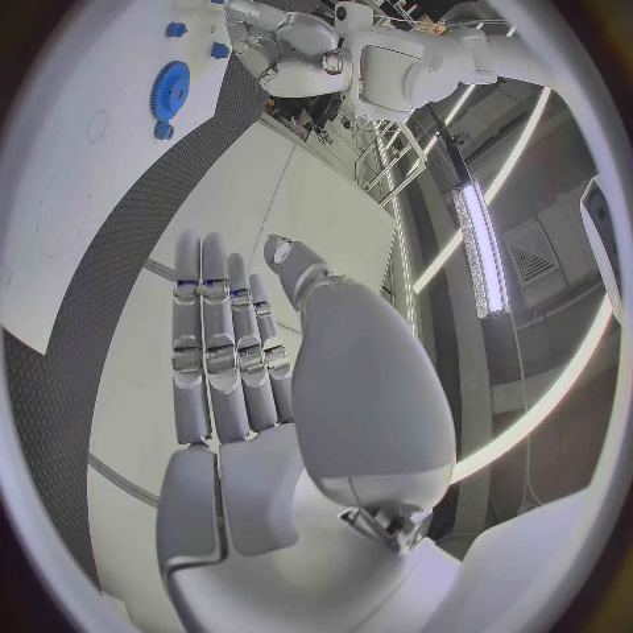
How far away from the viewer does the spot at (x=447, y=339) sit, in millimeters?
approx. 1990 millimeters

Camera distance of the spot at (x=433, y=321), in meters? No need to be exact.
approx. 2.22 meters

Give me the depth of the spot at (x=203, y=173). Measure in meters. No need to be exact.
approx. 0.32 meters

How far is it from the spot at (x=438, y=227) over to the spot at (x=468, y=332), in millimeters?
approx. 1392 millimeters

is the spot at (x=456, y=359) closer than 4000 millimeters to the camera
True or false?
true

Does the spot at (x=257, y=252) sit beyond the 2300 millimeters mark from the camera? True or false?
false

